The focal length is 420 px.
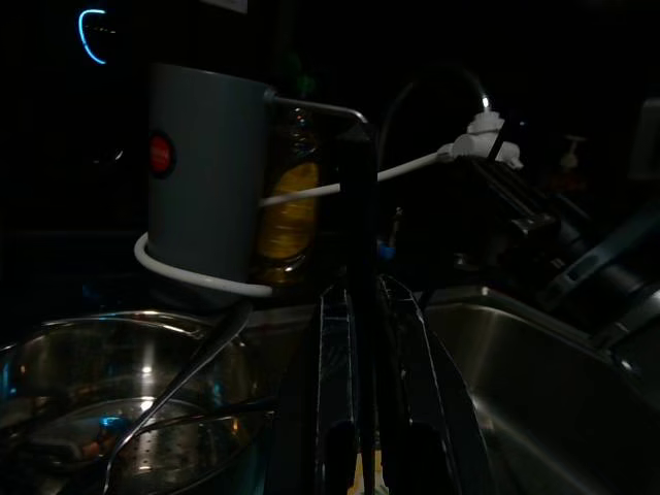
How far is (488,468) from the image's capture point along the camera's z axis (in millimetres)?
61

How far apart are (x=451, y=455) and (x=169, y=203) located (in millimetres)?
399

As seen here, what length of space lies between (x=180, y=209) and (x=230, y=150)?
77 mm

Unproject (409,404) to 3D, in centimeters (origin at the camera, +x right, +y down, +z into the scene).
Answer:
(1.2, 2.6, 6.6)

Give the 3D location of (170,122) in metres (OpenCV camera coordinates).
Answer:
(-0.152, -0.113, 0.389)

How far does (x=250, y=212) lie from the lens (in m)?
0.45

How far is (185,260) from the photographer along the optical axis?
42.8 cm

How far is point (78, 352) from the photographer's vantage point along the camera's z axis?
27.9 cm

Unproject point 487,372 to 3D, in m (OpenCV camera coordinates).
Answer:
(0.242, 0.204, 0.656)

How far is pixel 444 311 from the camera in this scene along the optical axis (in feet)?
2.03

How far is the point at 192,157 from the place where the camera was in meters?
0.40

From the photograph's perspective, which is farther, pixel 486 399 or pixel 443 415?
pixel 486 399

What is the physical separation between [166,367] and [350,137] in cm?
28.0

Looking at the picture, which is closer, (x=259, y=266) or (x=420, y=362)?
(x=420, y=362)

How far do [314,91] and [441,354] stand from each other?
1.698 ft

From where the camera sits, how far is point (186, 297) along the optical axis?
0.43m

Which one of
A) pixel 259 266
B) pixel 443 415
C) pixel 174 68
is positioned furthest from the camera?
pixel 259 266

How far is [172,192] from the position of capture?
0.41 m

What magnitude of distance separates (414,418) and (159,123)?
1.305 feet

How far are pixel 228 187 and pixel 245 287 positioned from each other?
102 mm

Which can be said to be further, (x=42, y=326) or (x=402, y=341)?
(x=42, y=326)

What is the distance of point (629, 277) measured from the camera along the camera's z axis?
19.5cm

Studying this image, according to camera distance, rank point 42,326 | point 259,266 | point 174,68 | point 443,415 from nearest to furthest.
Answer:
point 443,415 → point 42,326 → point 174,68 → point 259,266
